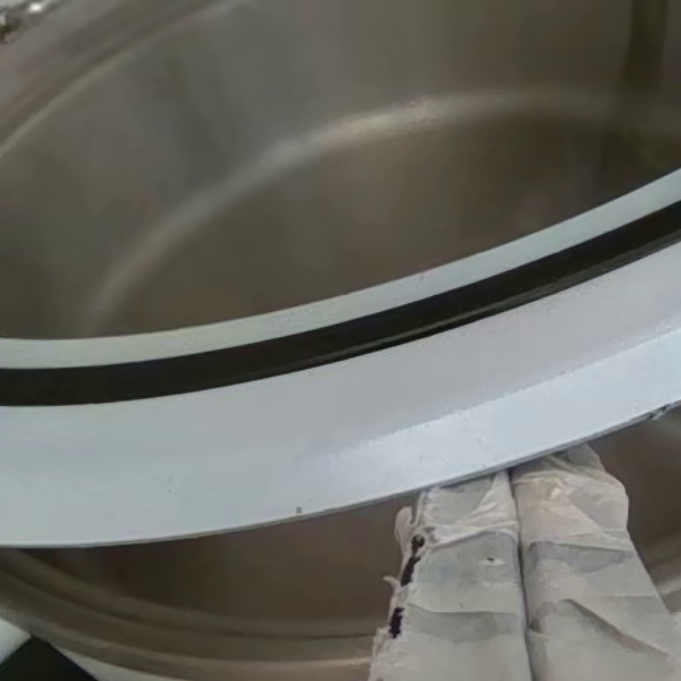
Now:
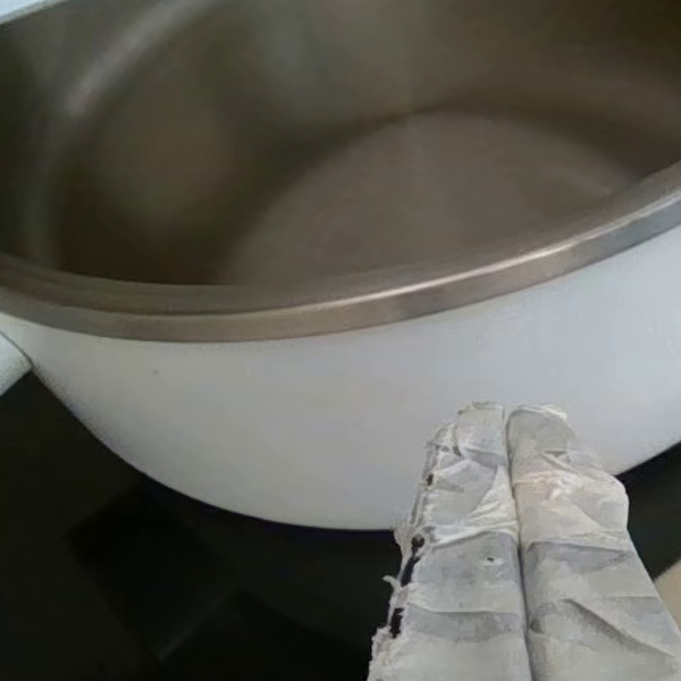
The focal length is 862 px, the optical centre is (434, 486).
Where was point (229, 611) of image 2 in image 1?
out of view
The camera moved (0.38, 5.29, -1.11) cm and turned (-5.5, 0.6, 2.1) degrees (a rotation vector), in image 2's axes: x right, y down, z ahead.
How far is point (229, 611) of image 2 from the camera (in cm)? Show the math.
Same point in image 1: out of view, so can't triangulate
Estimated depth ≈ 27.1 cm
